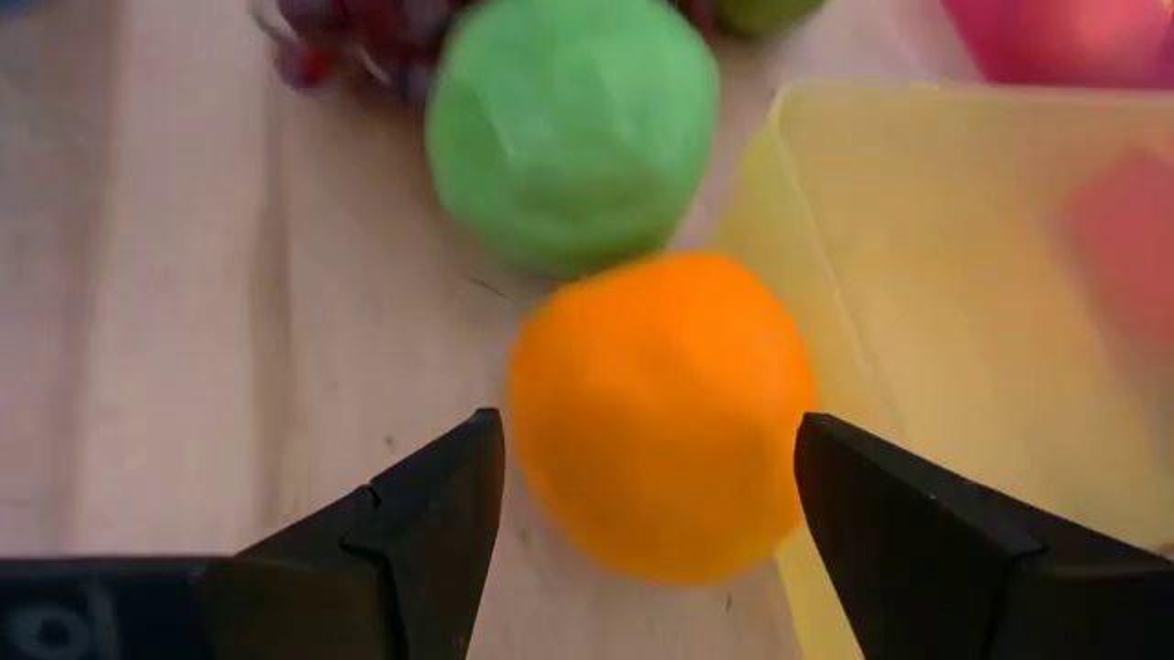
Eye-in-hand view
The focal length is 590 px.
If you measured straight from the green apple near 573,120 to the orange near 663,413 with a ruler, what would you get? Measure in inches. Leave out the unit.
2.6

